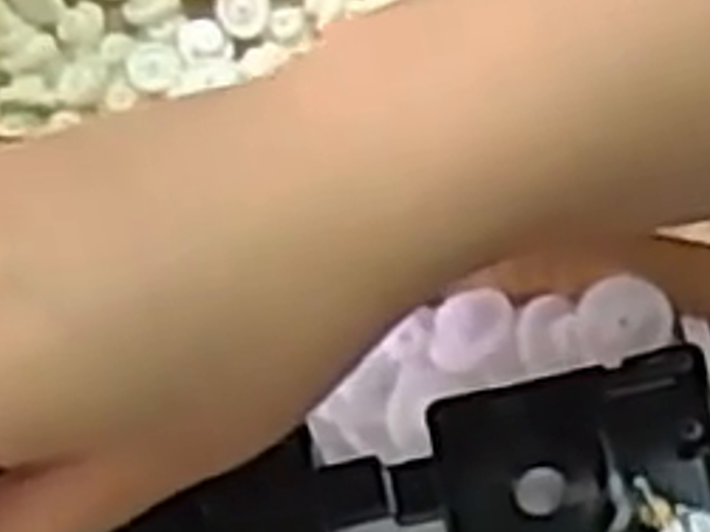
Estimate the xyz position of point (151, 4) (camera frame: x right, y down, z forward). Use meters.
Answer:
(-0.050, -0.065, 0.461)

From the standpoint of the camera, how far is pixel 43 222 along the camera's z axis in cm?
30.7

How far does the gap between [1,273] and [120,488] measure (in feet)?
0.15

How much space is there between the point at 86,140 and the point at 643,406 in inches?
5.31

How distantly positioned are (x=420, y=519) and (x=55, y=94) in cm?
14.5

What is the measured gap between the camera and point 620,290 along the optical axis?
391 millimetres

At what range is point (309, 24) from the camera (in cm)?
45.6

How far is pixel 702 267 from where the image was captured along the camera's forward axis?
0.38m

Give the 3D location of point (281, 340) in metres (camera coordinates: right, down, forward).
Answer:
(-0.013, 0.013, 0.313)

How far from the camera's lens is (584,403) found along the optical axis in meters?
0.38

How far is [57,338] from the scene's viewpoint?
29.4 centimetres

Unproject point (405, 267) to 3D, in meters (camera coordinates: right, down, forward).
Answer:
(0.009, 0.000, 0.320)

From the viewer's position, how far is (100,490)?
1.040 feet

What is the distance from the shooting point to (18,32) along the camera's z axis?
454mm

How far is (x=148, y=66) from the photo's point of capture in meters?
0.46
